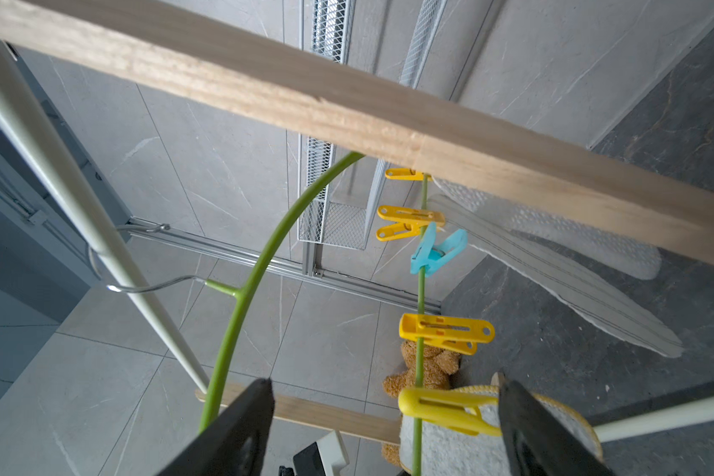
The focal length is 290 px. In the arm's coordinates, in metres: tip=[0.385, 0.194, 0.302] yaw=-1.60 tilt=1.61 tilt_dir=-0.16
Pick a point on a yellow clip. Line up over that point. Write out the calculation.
Yellow clip: at (442, 407)
Going straight down, the gripper lands: right of the picture
Gap right in the picture ~ -0.031 m
Gap up in the picture ~ 0.030 m
Picture right, in the arm's axes = (cos(yaw), sin(yaw)) = (cos(-1.60), sin(-1.60)) = (-0.029, -1.000)
Picture up, in the arm's axes = (-sin(yaw), cos(yaw)) = (1.000, -0.029)
Move = gap right * picture right + gap up * picture up = -0.031 * (-0.029, -1.000) + 0.030 * (1.000, -0.029) = (0.031, 0.030) m
Goal = tip + move = (0.385, 0.194) + (0.031, 0.030) = (0.416, 0.224) m
Distance to move = sqrt(0.031**2 + 0.030**2) = 0.043 m
Lined up before moving (within 0.02 m)? 0.043 >= 0.02, so no
